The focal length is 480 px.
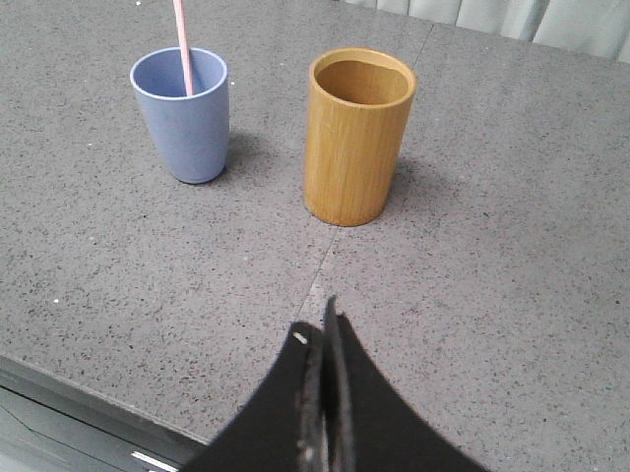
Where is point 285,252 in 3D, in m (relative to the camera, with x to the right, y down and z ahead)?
(-0.022, 0.024, 0.417)

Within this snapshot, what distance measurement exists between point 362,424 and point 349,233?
36.5 centimetres

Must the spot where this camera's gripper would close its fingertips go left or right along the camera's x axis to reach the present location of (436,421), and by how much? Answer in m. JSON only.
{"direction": "right", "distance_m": 0.081}

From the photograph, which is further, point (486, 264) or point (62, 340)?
point (486, 264)

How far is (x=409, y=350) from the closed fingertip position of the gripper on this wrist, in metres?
0.263

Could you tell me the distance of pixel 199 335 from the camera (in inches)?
14.23

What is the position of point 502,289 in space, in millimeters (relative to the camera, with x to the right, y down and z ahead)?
(158, 54, 403)

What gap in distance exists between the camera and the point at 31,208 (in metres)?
0.436

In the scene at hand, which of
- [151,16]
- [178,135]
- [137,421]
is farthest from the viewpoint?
[151,16]

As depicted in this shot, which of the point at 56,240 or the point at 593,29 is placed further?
the point at 593,29

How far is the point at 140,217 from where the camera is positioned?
43.6 cm

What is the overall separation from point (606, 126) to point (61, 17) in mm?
709

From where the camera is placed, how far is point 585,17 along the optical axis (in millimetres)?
645

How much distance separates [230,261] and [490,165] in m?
0.288

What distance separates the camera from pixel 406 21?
708 millimetres

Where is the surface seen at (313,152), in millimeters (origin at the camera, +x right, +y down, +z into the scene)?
(1, -59, 397)

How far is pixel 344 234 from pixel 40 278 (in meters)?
0.251

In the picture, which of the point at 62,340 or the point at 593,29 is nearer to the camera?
the point at 62,340

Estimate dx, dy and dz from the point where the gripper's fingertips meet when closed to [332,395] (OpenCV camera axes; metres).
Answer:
(0.001, 0.000, -0.025)

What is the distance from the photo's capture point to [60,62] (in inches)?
23.42

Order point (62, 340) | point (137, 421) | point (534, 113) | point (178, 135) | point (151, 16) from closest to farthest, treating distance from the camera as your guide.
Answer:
1. point (137, 421)
2. point (62, 340)
3. point (178, 135)
4. point (534, 113)
5. point (151, 16)

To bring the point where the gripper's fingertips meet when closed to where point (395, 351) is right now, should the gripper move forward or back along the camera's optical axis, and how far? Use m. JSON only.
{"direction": "forward", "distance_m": 0.245}

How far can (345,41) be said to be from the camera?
66.1 centimetres

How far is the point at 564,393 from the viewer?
0.346m

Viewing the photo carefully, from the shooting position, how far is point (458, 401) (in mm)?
339

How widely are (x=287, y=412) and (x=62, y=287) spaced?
0.364 meters

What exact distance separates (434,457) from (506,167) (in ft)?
1.603
